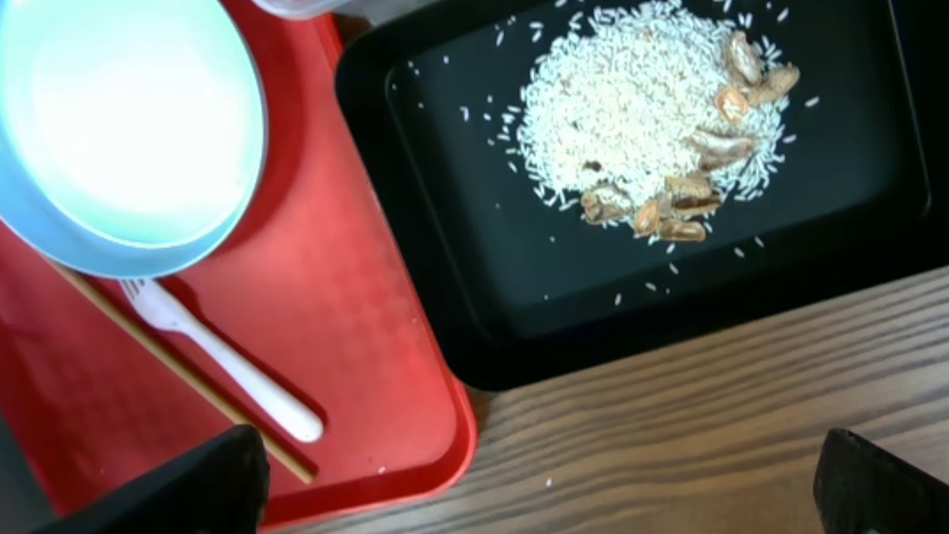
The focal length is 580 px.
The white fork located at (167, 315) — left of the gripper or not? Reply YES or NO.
YES
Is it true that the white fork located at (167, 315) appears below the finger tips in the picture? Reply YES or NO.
NO
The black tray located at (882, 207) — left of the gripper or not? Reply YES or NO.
NO
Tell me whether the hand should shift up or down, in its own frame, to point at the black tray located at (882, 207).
down
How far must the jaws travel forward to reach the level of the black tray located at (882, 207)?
20.0cm
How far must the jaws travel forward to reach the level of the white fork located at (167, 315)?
21.7cm
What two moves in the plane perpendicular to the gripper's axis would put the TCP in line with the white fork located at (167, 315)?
left by 22.4cm and down by 10.8cm
